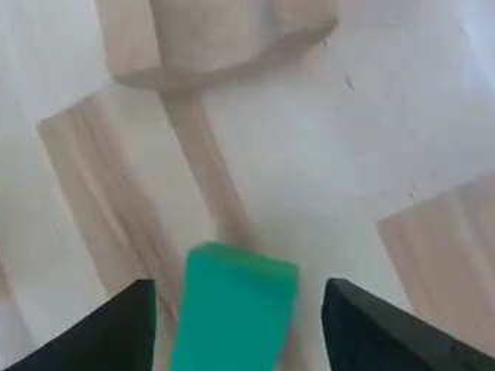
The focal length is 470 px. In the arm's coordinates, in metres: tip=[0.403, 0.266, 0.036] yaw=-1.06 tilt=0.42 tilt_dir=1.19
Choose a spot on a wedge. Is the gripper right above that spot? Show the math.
Wedge: pixel (229, 338)
Going straight down, the gripper lands at: (248, 289)
Error right in the image ≈ -0.006 m
Error up in the image ≈ -0.015 m
Image right, in the arm's axes = (cos(yaw), sin(yaw)) = (cos(-1.06), sin(-1.06)) = (0.489, -0.872)
Image up, in the arm's axes = (-sin(yaw), cos(yaw)) = (0.872, 0.489)
Move = error right · image right + error up · image up = -0.006 · (0.489, -0.872) + (-0.015) · (0.872, 0.489) = (-0.016, -0.002) m
Goal = tip + move = (0.403, 0.266) + (-0.016, -0.002) = (0.387, 0.264) m
Distance to move = √((-0.016)² + (-0.002)²) = 0.016 m
Lined up (within 0.02 m)? 0.016 < 0.02, so yes
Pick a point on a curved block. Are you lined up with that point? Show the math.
Curved block: pixel (213, 12)
Going straight down, the gripper lands at: (248, 289)
Error right in the image ≈ -0.010 m
Error up in the image ≈ 0.070 m
Image right, in the arm's axes = (cos(yaw), sin(yaw)) = (cos(-1.06), sin(-1.06)) = (0.489, -0.872)
Image up, in the arm's axes = (-sin(yaw), cos(yaw)) = (0.872, 0.489)
Move = error right · image right + error up · image up = -0.010 · (0.489, -0.872) + 0.070 · (0.872, 0.489) = (0.056, 0.043) m
Goal = tip + move = (0.403, 0.266) + (0.056, 0.043) = (0.459, 0.309) m
Distance to move = √(0.056² + 0.043²) = 0.071 m
Lined up (within 0.02 m)? 0.071 ≥ 0.02, so no
